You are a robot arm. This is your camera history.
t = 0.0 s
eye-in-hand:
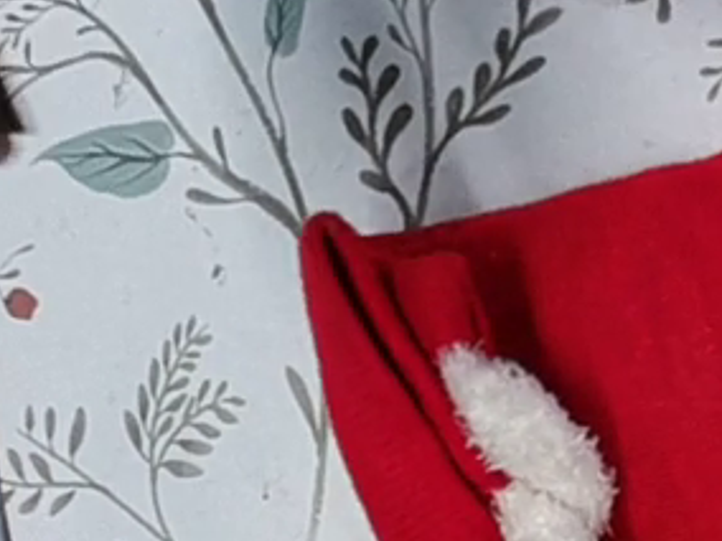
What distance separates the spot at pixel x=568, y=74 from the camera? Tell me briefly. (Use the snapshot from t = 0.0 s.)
125 mm from the camera.
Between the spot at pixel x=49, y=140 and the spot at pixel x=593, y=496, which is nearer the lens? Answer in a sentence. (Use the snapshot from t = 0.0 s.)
The spot at pixel x=593, y=496 sits closer.
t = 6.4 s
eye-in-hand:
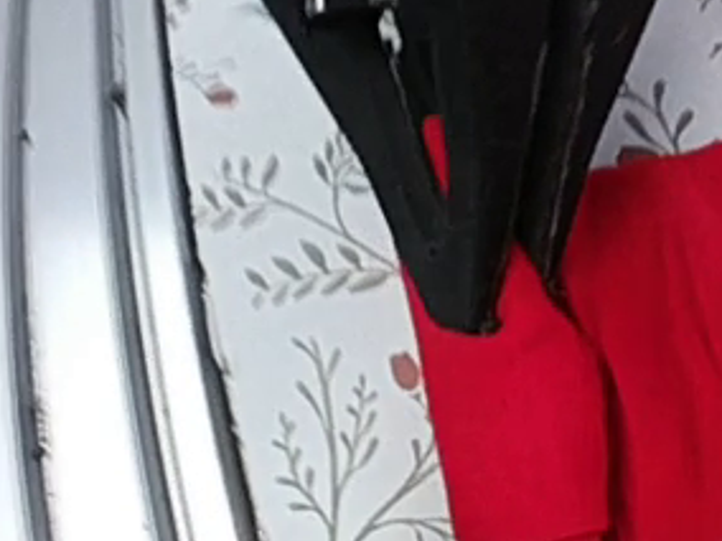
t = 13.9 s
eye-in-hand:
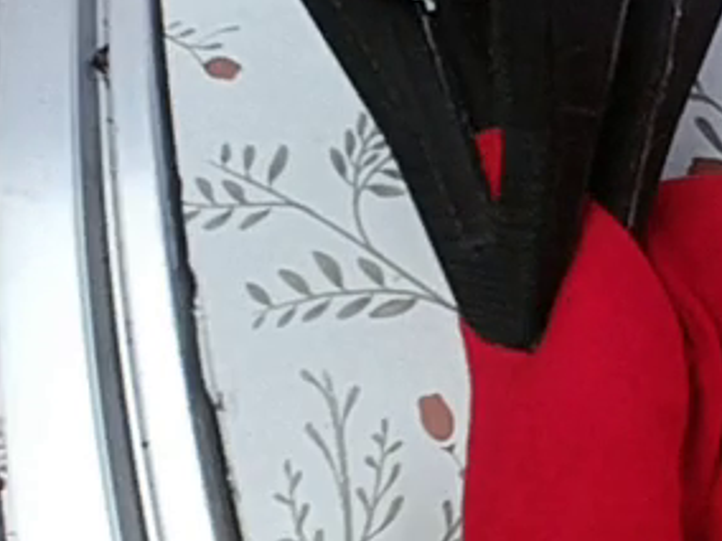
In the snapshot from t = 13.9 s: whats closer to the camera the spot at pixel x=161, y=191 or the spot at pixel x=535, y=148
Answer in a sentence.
The closer one is the spot at pixel x=535, y=148.
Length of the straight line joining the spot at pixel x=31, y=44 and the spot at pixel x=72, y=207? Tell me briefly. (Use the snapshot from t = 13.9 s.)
About 49 mm.
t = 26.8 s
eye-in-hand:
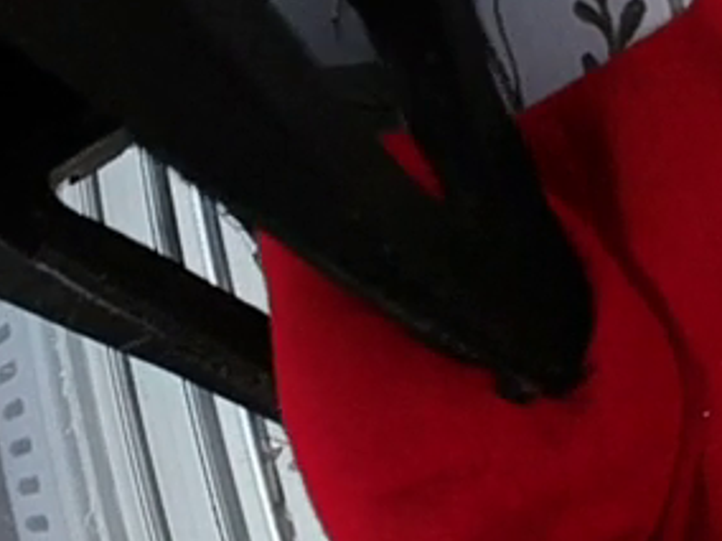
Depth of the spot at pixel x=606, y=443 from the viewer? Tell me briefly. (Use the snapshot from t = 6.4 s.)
Roughly 144 mm.
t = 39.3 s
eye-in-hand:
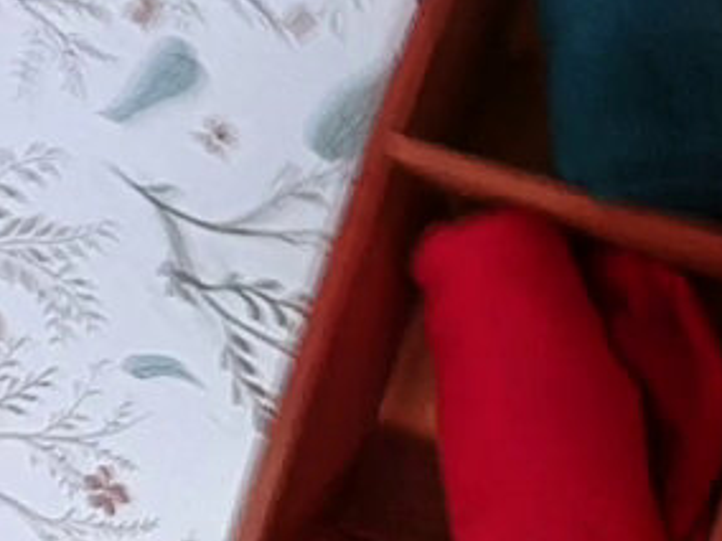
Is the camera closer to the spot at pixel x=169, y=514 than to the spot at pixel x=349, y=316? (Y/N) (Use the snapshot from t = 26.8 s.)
N
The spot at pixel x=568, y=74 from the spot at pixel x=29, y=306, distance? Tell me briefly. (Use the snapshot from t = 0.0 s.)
Around 104 mm.
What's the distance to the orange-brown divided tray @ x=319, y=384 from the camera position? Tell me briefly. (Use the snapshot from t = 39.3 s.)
Depth: 166 mm.
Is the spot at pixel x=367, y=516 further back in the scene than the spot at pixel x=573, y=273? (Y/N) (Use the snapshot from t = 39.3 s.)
Y
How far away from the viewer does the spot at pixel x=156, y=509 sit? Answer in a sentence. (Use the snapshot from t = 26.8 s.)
The spot at pixel x=156, y=509 sits about 189 mm away.
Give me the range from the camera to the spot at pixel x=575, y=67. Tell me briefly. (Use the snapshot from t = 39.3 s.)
Looks like 150 mm.
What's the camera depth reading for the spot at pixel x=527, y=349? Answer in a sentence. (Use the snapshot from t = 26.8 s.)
The depth is 92 mm.
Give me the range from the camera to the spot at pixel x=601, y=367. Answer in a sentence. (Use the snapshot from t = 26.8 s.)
Its depth is about 96 mm.
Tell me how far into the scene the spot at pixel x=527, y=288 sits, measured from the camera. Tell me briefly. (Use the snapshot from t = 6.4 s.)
About 152 mm from the camera.
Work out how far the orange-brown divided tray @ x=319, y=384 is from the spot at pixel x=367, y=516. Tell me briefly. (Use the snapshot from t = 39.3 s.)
Just about 50 mm.
